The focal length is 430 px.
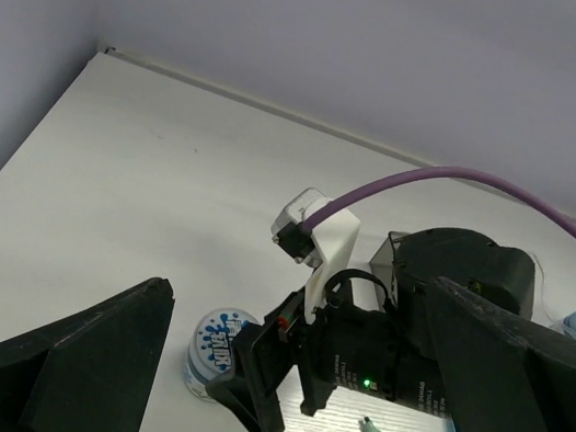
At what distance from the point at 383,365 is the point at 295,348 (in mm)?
60

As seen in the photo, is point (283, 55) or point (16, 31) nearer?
point (16, 31)

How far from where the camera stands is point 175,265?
1.541 ft

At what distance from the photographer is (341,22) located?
622 mm

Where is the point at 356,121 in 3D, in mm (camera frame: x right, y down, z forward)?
(118, -162, 738)

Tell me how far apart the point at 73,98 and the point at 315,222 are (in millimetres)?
462

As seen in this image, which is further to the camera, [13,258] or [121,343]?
[13,258]

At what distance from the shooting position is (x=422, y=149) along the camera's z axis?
762 mm

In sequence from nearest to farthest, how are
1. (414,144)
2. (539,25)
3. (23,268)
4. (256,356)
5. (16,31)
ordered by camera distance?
(256,356) → (23,268) → (16,31) → (539,25) → (414,144)

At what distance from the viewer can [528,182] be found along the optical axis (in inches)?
30.66

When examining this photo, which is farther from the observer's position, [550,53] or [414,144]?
[414,144]

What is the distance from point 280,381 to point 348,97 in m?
0.53

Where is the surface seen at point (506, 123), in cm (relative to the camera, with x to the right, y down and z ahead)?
(36.5, -15.5, 69.9)

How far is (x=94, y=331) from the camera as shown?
0.10 meters

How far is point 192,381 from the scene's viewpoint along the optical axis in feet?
1.23

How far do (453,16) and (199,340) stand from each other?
1.771 ft

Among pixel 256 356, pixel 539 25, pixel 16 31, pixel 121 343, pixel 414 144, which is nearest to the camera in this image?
pixel 121 343

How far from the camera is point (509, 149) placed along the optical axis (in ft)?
2.40

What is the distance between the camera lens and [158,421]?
369mm

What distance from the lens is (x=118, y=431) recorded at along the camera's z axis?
112mm

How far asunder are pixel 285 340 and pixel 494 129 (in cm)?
60.4

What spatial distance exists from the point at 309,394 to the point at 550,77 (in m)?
0.61

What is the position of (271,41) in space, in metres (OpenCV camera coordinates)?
(-0.024, -0.262, 0.658)
